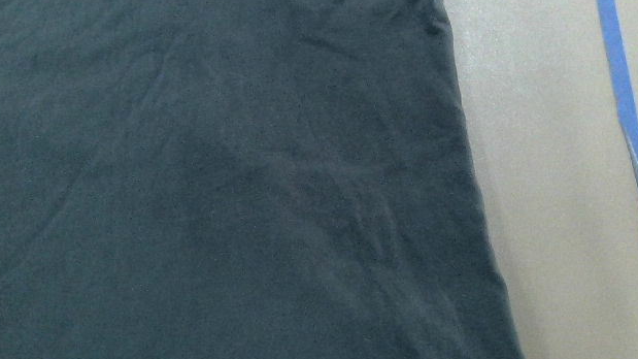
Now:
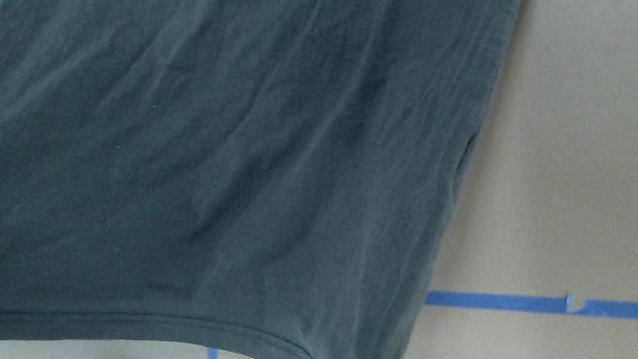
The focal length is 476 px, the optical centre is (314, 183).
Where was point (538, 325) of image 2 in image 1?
out of view
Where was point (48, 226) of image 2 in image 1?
out of view
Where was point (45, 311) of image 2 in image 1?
out of view
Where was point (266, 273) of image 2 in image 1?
out of view
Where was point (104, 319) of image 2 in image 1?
out of view
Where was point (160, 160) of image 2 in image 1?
out of view
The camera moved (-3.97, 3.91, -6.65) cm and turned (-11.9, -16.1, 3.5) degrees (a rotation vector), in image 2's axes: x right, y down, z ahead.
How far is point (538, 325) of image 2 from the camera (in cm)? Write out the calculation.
In image 1: out of view, so can't triangulate
Depth ≈ 29.0 cm
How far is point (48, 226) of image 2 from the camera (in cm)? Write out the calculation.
In image 1: out of view, so can't triangulate
Depth ≈ 40.5 cm
